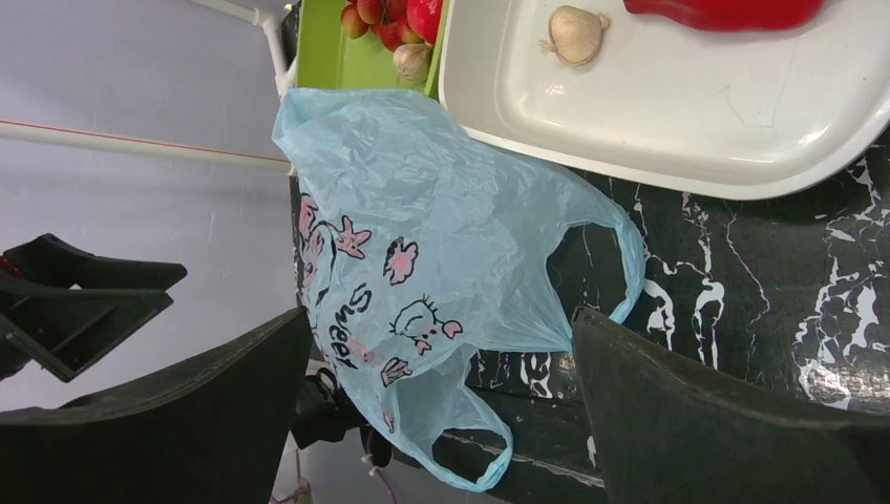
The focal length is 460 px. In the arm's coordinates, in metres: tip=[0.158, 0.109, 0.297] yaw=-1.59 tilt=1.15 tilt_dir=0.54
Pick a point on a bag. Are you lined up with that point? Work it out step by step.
Bag: at (437, 215)
Going straight down, the gripper lands at: (728, 279)
Gap right in the picture ≈ -0.195 m
Gap up in the picture ≈ 0.056 m
Picture right, in the arm's axes = (cos(yaw), sin(yaw)) = (cos(-1.59), sin(-1.59)) = (-0.019, -1.000)
Picture up, in the arm's axes = (-sin(yaw), cos(yaw)) = (1.000, -0.019)
Move = gap right · picture right + gap up · picture up = -0.195 · (-0.019, -1.000) + 0.056 · (1.000, -0.019) = (0.060, 0.194) m
Goal = tip + move = (0.158, 0.109) + (0.060, 0.194) = (0.218, 0.303) m
Distance to move = √(0.060² + 0.194²) = 0.203 m
Lined up (within 0.02 m)? 0.203 ≥ 0.02, so no
